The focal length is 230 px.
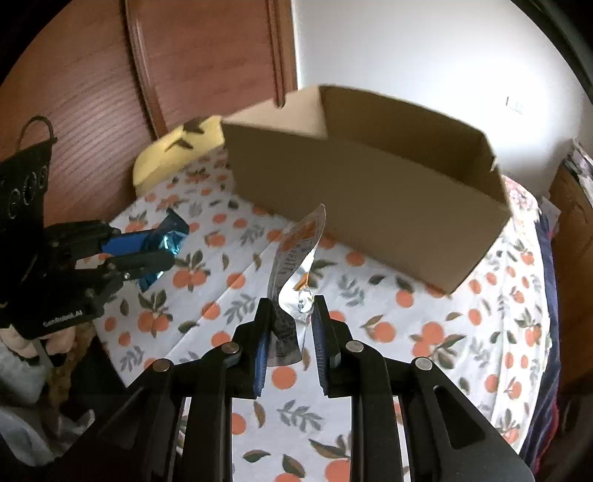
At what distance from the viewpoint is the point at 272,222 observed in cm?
28.8

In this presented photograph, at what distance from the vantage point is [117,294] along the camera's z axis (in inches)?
8.85

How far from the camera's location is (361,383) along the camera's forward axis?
0.060 meters

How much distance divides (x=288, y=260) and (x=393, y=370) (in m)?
0.071

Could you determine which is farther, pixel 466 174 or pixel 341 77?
pixel 341 77

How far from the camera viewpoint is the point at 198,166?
1.332 feet

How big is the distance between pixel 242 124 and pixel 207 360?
0.722ft

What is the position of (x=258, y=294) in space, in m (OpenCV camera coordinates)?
(-0.032, 0.049, 0.222)

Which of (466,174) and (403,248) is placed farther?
(466,174)

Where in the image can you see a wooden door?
(111, 74)

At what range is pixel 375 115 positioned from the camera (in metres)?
0.325

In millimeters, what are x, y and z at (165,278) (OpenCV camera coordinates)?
(-148, 38, 240)

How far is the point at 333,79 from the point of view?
1632 millimetres

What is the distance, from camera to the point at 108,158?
1.775 feet

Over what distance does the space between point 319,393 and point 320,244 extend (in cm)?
16.0

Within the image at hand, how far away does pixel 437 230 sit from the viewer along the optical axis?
0.537 ft

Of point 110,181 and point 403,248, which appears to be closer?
point 403,248

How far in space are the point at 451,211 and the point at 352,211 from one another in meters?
0.095
